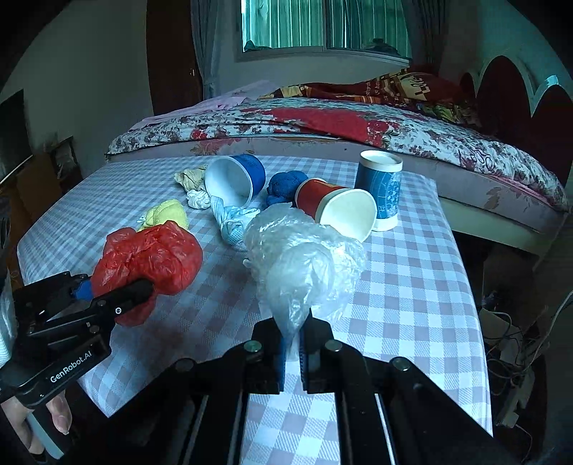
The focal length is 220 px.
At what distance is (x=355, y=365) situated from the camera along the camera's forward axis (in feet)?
0.226

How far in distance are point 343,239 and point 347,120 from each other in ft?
1.584

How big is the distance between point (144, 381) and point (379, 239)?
11.08 inches

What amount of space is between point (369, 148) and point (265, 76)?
170.3 cm

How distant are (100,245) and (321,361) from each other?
376mm

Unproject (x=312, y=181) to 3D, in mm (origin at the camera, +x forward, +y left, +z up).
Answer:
(247, -28, 75)

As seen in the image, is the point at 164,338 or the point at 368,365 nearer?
the point at 368,365

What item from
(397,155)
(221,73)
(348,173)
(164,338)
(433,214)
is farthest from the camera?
(221,73)

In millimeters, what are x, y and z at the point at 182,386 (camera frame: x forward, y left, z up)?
(58, 37, -49)

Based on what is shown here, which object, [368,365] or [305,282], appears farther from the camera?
[305,282]

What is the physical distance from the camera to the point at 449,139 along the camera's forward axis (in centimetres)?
40.6

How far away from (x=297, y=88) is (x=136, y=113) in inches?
91.84

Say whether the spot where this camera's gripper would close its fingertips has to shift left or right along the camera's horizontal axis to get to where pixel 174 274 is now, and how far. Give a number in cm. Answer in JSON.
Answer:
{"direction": "left", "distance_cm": 7.9}

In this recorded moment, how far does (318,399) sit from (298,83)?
6.634 feet

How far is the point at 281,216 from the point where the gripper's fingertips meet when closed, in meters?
0.055

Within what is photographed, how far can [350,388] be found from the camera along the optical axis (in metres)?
0.057

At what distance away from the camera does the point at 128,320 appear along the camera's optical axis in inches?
5.09

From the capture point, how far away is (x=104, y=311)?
9.5 cm

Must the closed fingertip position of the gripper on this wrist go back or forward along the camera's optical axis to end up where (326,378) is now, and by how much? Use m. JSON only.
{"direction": "back", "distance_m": 0.058}

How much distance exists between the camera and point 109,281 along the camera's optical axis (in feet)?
0.400

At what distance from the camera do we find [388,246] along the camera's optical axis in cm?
23.3

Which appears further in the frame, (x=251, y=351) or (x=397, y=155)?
(x=397, y=155)

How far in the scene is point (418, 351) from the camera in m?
0.139

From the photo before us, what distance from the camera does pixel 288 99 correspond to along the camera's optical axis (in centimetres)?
87.0

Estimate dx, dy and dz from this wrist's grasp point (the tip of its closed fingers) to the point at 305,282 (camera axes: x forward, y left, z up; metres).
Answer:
(-0.022, -0.007, 0.018)

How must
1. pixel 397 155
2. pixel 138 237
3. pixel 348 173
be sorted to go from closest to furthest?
1. pixel 138 237
2. pixel 348 173
3. pixel 397 155

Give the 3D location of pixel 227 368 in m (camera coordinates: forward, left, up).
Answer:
(0.068, 0.022, -0.044)
